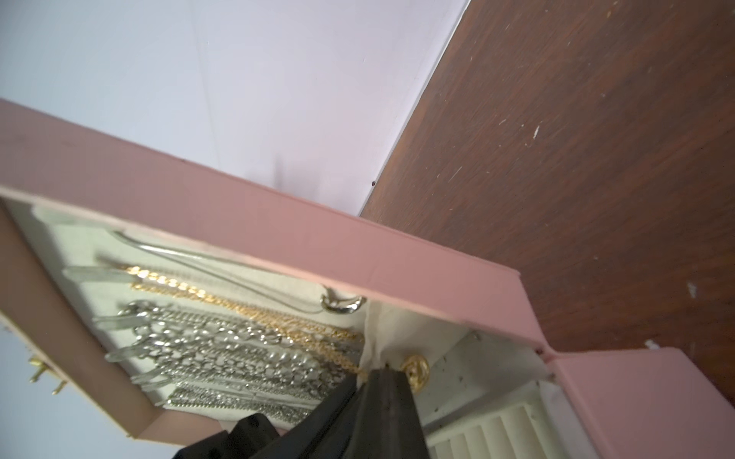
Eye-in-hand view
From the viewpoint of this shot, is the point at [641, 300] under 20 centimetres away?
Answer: Yes
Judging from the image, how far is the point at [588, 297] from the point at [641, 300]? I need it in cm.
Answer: Roughly 2.2 centimetres
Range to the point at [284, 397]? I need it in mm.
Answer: Roughly 174 millimetres
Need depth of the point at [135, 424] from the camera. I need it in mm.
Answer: Roughly 174 millimetres
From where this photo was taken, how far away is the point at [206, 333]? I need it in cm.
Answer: Roughly 13.4 centimetres
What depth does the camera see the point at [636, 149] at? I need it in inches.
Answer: Roughly 5.0 inches
